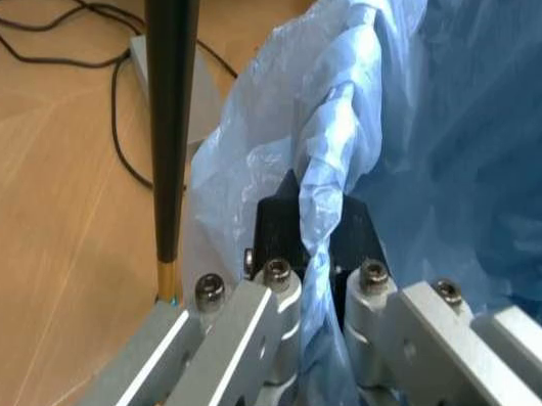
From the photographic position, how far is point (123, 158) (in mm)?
615

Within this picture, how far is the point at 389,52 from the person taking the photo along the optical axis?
0.421 ft

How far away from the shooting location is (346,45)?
104 millimetres

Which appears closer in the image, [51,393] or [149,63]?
[149,63]

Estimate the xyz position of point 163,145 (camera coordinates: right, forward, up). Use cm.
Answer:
(-10.9, 33.7, 4.3)

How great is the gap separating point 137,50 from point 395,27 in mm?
675

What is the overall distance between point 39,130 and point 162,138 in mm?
413

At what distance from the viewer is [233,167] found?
145 mm

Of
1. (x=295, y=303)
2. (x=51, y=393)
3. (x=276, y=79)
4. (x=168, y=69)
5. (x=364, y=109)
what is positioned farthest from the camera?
(x=51, y=393)

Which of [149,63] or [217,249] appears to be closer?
[217,249]

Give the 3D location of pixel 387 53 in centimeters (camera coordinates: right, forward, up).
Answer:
(4.6, 12.9, 4.4)

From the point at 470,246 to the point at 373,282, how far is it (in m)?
0.151

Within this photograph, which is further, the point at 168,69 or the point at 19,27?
the point at 19,27

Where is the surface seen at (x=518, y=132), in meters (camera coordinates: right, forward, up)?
(0.132, 0.171, 0.028)

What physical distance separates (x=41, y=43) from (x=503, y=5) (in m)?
0.818

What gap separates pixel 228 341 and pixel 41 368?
0.500m

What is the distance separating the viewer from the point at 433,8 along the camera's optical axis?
0.139m

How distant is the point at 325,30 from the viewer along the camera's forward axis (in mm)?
121

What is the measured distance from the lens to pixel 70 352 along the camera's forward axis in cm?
46.7

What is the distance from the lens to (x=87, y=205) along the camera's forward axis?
56.3 cm

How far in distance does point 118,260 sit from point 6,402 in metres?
0.183

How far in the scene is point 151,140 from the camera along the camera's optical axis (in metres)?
0.340

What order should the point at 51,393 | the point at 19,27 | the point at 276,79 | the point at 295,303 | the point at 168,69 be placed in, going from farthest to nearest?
the point at 19,27
the point at 51,393
the point at 168,69
the point at 276,79
the point at 295,303
